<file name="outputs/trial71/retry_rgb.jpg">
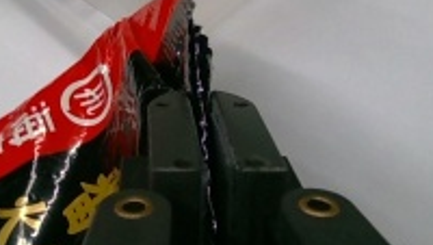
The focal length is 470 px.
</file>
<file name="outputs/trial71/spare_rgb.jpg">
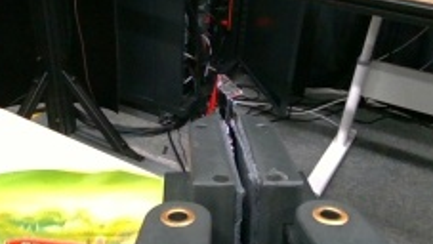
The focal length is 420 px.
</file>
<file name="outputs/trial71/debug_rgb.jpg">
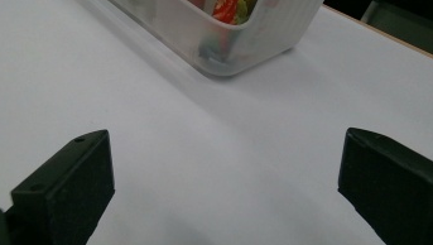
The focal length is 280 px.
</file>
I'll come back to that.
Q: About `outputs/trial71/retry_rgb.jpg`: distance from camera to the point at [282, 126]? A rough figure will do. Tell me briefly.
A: Around 20cm.
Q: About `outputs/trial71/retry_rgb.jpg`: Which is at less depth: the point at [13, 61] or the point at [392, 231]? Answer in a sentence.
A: The closer one is the point at [392, 231].
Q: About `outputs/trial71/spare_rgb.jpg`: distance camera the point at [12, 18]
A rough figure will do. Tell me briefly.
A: About 144cm.
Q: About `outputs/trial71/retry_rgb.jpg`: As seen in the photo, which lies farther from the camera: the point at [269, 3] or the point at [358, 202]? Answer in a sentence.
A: The more distant is the point at [269, 3].
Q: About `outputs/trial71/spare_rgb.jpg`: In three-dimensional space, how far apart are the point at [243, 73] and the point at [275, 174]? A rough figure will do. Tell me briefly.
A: 212cm
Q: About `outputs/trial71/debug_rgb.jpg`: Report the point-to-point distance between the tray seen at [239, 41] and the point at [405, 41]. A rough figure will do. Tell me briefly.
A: Around 166cm, point to point.
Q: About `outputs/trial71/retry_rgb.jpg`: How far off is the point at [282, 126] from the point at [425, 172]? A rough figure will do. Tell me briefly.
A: approx 5cm
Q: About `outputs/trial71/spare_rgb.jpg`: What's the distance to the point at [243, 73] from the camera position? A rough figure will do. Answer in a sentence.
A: The depth is 218cm.
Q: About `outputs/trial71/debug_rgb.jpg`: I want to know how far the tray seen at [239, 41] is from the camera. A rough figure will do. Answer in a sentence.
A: That's 19cm.
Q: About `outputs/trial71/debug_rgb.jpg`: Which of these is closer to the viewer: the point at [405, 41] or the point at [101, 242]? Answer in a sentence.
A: That would be the point at [101, 242].
